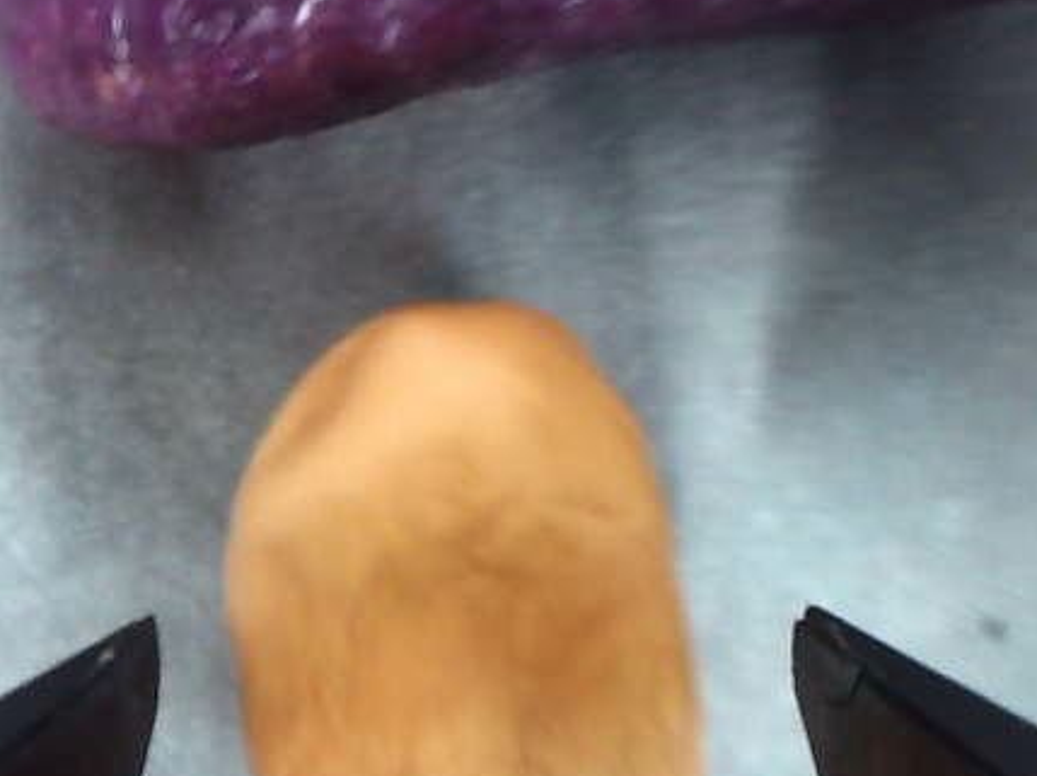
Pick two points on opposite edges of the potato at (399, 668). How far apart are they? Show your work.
True span ≈ 5.4 cm
Opposite edges: (240, 694), (685, 624)
Span in the image = √((685 - 240)² + (694 - 624)²) = 450 px
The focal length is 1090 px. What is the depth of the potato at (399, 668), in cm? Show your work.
Distance from the camera = focal length · true span / span in the image = 1090 · 5.4 / 450 = 13.1 cm
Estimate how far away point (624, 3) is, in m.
0.13
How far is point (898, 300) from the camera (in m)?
0.17
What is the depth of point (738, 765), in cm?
18.2
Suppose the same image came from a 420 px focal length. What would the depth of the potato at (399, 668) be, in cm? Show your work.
Distance from the camera = focal length · true span / span in the image = 420 · 5.4 / 450 = 5.0 cm
